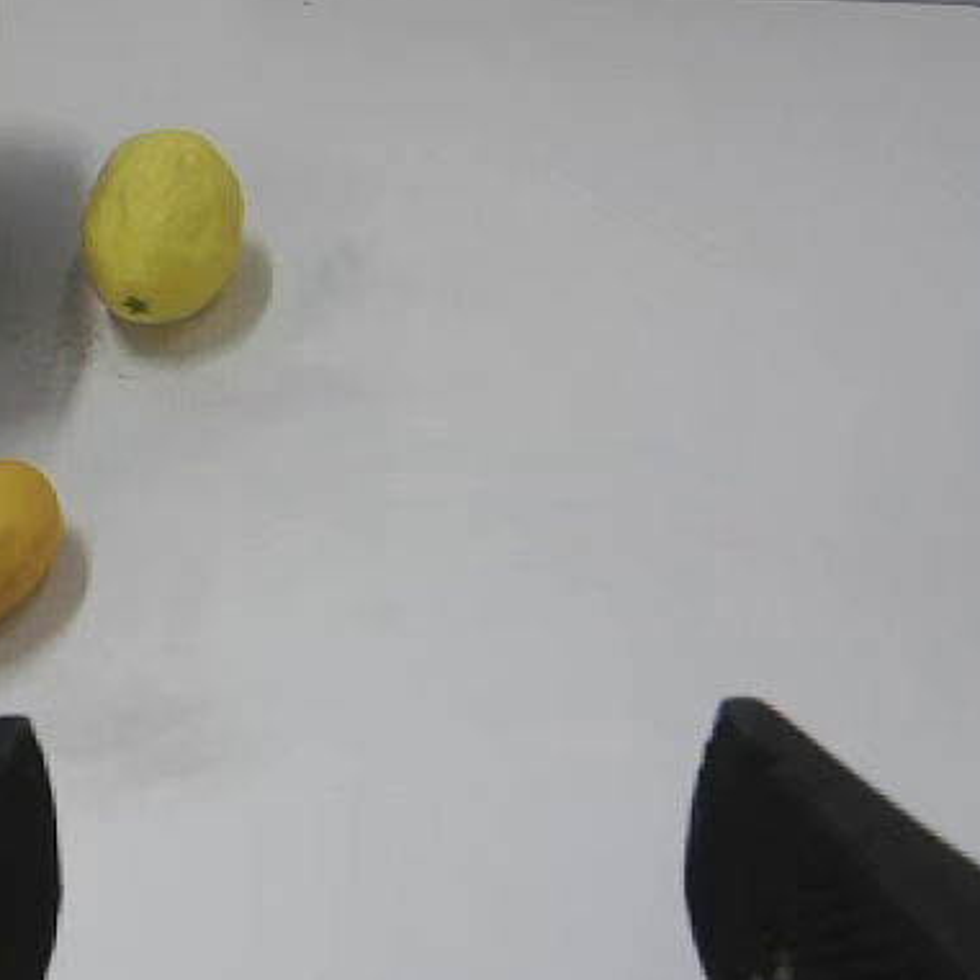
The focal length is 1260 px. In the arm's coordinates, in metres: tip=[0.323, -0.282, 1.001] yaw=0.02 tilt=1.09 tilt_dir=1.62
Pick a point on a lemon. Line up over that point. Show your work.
Lemon: pixel (160, 225)
Spot straight below the gripper: below the image
Offset right in the image ≈ -0.083 m
Offset up in the image ≈ 0.326 m
Image right, in the arm's axes = (cos(yaw), sin(yaw)) = (cos(0.02), sin(0.02)) = (1.000, 0.020)
Image up, in the arm's axes = (-sin(yaw), cos(yaw)) = (-0.020, 1.000)
Move = offset right × image right + offset up × image up = -0.083 × (1.000, 0.020) + 0.326 × (-0.020, 1.000) = (-0.090, 0.324) m
Target = tip + move = (0.323, -0.282) + (-0.090, 0.324) = (0.233, 0.042) m
Distance to move = √((-0.090)² + 0.324²) = 0.336 m
Lined up before moving (within 0.02 m)? 0.336 ≥ 0.02, so no
